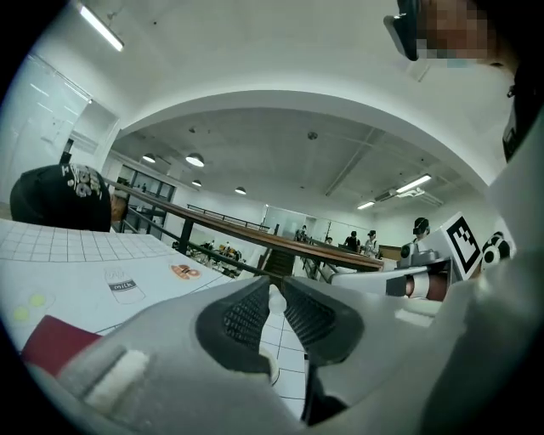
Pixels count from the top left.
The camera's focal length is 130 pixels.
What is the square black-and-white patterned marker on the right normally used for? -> Helping cameras track position and orientation
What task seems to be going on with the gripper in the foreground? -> The gripper seems to be picking up or holding a small pale object over a white table with printed pictures on it.
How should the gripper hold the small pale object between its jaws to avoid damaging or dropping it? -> Close the jaws gently but firmly, and keep the grip steady while moving.
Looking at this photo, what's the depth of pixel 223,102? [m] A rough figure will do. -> 1.04 metres
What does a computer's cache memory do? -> It keeps frequently used data close at hand so the processor can get it faster.
